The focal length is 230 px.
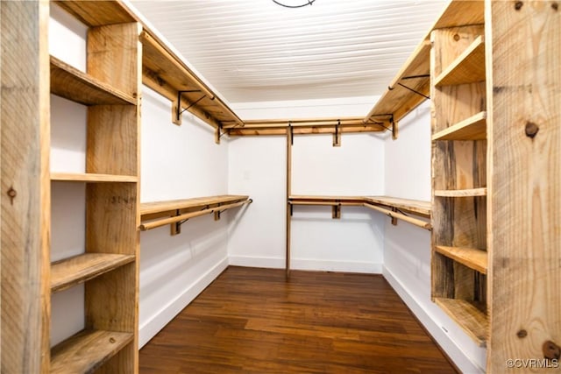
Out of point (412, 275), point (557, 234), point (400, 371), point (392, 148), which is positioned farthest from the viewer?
point (392, 148)

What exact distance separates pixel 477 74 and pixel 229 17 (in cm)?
144

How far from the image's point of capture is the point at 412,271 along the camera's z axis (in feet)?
6.66

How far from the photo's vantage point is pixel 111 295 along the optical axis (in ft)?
3.61

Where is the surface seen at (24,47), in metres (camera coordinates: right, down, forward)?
(-0.76, -0.42, 0.68)

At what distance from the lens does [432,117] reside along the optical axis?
44.4 inches

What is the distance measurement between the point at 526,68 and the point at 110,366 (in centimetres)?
206

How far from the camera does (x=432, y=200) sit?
1114 mm

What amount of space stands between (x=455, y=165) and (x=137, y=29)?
1659 millimetres

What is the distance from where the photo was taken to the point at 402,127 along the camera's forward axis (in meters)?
2.30

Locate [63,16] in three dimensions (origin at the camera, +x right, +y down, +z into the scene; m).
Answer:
(-0.96, -0.76, 1.02)

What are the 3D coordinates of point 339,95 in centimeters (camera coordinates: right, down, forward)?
(71, -111, 276)

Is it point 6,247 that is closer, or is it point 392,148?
point 6,247

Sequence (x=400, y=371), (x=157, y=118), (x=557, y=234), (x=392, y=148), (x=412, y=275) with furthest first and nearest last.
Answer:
1. (x=392, y=148)
2. (x=412, y=275)
3. (x=157, y=118)
4. (x=400, y=371)
5. (x=557, y=234)

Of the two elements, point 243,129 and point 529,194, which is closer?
point 529,194

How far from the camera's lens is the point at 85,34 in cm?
111

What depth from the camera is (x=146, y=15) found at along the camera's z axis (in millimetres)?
1479

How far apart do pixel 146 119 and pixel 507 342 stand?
6.83 feet

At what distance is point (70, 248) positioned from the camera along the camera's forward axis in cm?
105

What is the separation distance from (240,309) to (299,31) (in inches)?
89.0

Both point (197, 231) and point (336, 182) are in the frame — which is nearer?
point (197, 231)

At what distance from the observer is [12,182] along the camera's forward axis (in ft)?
2.29

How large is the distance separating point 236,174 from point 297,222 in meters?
1.05
